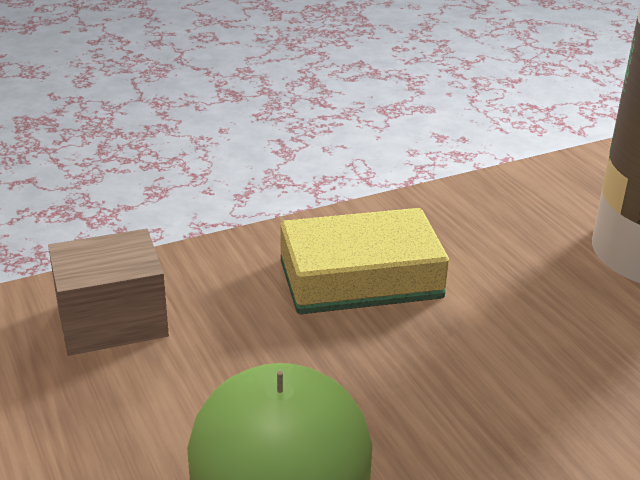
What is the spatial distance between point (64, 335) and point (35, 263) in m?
1.47

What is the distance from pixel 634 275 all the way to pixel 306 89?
2.08 metres

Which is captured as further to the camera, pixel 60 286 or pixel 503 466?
pixel 60 286

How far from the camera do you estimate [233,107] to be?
2.55 meters

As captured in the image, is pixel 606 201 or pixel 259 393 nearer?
pixel 259 393

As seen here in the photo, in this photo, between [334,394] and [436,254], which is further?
[436,254]

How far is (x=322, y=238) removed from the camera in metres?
0.60

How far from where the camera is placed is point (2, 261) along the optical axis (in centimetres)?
196.1

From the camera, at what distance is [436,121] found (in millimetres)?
2507

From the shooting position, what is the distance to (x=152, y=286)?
1.796 ft

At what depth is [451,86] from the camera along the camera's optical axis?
8.801 ft

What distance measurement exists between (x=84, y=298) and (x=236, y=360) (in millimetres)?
90

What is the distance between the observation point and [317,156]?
2.34 metres

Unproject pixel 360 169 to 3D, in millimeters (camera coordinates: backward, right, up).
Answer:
(-2295, 93, 163)

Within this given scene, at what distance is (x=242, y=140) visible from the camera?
7.881 ft

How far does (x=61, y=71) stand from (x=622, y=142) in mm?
2329

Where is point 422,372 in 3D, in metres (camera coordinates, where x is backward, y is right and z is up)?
(-0.548, 0.057, -0.073)
